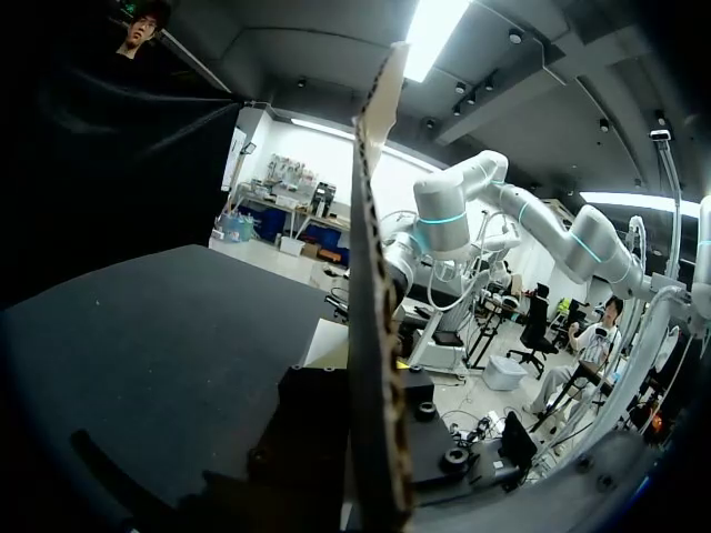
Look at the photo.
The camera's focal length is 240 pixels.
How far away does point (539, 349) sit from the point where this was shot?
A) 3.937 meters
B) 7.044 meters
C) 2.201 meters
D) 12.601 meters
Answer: C
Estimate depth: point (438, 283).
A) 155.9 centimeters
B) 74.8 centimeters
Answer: A
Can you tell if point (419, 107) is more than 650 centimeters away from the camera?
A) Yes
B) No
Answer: B
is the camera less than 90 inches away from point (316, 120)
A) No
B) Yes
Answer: A
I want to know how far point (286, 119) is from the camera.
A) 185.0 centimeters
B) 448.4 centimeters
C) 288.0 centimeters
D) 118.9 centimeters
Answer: B
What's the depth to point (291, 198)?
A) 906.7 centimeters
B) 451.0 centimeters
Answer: B
